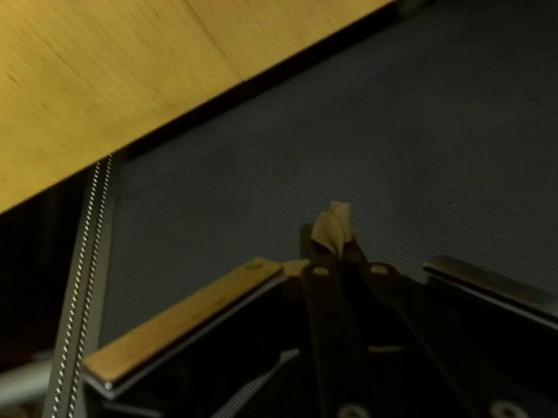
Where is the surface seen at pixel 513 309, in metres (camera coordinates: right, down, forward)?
(0.057, 0.025, 0.108)

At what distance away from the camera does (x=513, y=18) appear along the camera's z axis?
0.35m

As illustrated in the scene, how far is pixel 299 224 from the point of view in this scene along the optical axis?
346 millimetres

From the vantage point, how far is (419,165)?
331mm

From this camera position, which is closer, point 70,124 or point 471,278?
point 471,278

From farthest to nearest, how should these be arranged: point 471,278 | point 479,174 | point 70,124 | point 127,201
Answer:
point 127,201
point 70,124
point 479,174
point 471,278

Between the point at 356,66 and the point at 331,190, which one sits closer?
the point at 331,190

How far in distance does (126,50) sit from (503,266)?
1.010 ft

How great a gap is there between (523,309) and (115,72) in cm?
33.1

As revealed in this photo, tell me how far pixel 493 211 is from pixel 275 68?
228mm

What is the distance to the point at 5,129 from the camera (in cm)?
36.7

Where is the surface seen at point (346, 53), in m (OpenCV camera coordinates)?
(0.060, -0.140, 0.387)

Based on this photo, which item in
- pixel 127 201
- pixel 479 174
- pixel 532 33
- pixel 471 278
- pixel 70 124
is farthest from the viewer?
pixel 127 201

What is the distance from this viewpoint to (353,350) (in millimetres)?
85

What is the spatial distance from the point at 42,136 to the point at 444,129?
348 millimetres

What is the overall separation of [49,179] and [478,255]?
393 millimetres

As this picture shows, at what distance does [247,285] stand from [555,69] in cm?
31.7

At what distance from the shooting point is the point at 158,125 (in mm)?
388

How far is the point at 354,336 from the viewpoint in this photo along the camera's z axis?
0.295 ft

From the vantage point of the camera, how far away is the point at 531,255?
0.894ft

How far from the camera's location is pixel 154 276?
37.8cm

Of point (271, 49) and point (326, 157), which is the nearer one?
point (271, 49)

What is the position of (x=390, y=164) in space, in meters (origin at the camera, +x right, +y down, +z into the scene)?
(0.087, -0.035, 0.341)
